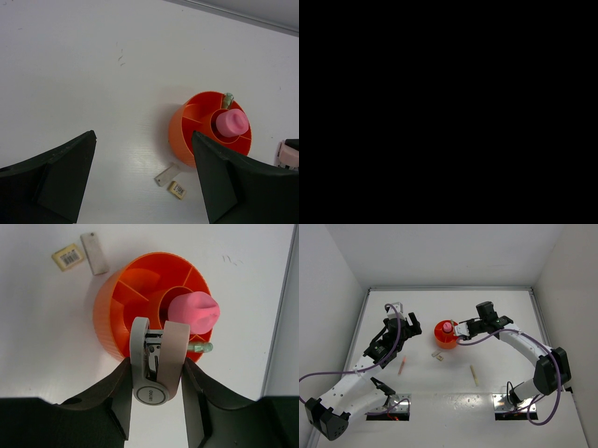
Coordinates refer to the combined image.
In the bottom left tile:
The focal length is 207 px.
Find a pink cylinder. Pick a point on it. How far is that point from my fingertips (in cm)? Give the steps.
Where the fingertips would meet: at (157, 364), depth ≈ 14.9 cm
Pink cylinder: at (193, 313), depth ≈ 19.0 cm
Ahead = object depth - fingertip depth = 19.0 - 14.9 = 4.1 cm
Right of the fingertips ≈ 3.3 cm
Down from the fingertips ≈ -4.1 cm
Distance = √(ahead² + right² + down²) = √(4.1² + 3.3² + (-4.1)²) = 6.7 cm
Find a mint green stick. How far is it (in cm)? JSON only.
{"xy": [200, 347], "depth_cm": 26.6}
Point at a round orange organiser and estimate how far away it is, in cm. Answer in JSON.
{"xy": [109, 324], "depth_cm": 21.0}
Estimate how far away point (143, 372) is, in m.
0.129
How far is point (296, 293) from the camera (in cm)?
57.6
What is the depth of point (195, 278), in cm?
27.5
